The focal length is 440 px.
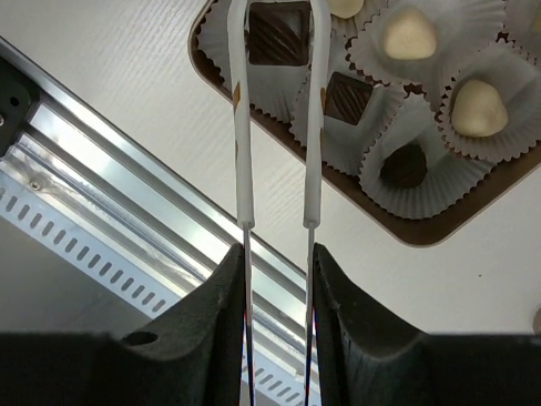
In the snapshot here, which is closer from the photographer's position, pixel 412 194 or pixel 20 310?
pixel 412 194

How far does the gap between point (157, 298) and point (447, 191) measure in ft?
0.825

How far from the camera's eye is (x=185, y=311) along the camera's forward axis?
89 mm

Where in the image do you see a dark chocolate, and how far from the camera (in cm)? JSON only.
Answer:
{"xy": [281, 31], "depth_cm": 17.5}

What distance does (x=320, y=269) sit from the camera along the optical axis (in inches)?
4.61

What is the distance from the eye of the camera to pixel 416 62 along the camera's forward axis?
0.246 metres

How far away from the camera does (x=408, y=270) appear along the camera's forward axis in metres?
0.333

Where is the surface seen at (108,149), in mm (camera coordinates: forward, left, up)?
(318, 118, 39)

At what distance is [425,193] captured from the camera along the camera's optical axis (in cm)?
27.5

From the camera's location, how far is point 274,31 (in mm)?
176

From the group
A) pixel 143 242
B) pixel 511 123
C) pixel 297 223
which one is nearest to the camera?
pixel 511 123

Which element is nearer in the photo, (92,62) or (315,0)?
(315,0)

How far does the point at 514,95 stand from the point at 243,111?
0.179m

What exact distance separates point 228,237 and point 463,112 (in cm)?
19.0

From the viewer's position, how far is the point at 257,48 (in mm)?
182

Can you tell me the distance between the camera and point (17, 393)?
32 millimetres

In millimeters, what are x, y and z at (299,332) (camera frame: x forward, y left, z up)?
(378, -26, -111)

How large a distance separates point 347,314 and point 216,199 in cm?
24.7
